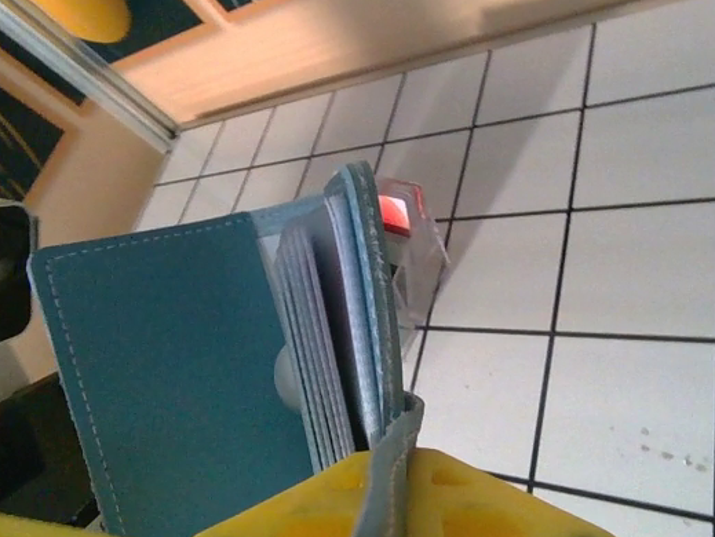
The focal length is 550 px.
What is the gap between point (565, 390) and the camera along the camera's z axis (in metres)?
0.343

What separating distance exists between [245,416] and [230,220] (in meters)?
0.055

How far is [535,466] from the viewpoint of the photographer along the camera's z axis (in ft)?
1.086

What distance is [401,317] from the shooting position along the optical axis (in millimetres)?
414

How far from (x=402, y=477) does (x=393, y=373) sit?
0.029 m

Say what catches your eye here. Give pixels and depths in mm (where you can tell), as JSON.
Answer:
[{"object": "card holder", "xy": [171, 376], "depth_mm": 144}, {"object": "small clear box", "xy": [412, 245]}, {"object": "credit cards", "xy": [323, 349], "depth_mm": 129}]

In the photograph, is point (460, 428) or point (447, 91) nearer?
point (460, 428)

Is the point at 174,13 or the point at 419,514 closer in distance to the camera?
the point at 419,514

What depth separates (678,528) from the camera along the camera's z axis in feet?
0.902

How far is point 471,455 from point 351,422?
25.9 cm

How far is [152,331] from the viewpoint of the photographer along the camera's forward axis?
0.468 ft

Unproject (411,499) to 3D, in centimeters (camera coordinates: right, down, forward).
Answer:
(0.7, 3.1, 7.3)

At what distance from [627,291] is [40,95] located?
787mm

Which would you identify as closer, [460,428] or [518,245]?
[460,428]

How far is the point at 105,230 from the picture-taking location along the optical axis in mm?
833

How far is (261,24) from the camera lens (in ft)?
2.148

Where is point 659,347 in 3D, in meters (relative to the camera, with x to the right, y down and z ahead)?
(0.186, 0.049, 0.323)

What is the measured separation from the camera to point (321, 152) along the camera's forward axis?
616mm
